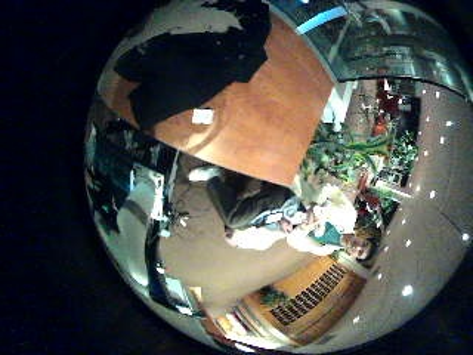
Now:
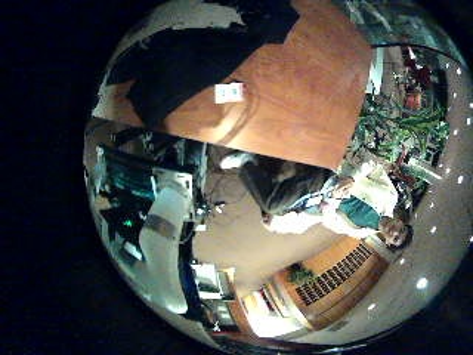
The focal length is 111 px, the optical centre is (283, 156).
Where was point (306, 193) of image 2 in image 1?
[266, 209]
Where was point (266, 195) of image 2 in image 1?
[228, 210]
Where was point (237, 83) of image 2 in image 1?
[209, 110]
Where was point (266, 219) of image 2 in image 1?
[228, 233]
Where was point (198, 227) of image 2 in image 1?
[163, 232]
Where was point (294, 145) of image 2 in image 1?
[249, 162]
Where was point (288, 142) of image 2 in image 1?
[244, 159]
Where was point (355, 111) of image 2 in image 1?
[307, 138]
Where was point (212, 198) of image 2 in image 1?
[177, 209]
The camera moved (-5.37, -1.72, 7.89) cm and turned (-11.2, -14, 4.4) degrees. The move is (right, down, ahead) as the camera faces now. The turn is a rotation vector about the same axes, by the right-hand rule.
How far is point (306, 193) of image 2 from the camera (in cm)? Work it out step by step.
In image 1: (266, 209)
Lens distortion: small
Corrected for the turn = (266, 209) rotated by (11.2, 14, -4.4) degrees = (297, 184)
Disparity in x = 297 - 306 = -9 px, too small to triangulate
Estimated depth ≈ 62.8 cm
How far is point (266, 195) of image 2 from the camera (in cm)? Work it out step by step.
In image 1: (228, 210)
Lens distortion: too large to triangulate
Estimated depth ≈ 62.7 cm
